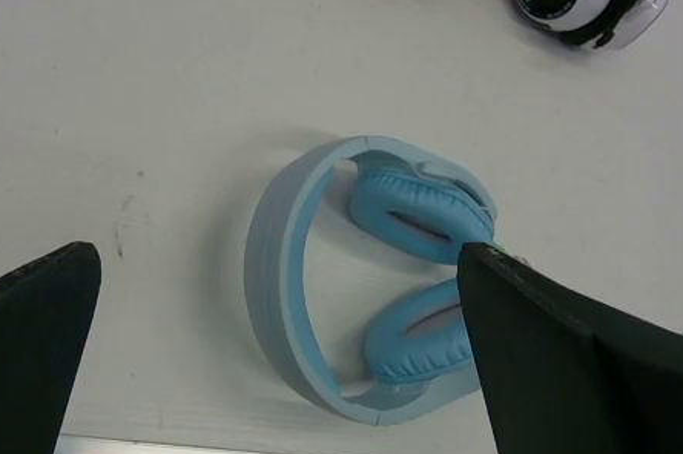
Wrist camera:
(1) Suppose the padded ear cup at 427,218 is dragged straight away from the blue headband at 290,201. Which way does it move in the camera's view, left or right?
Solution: Right
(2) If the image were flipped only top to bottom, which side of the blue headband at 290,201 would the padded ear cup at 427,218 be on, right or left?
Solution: Right
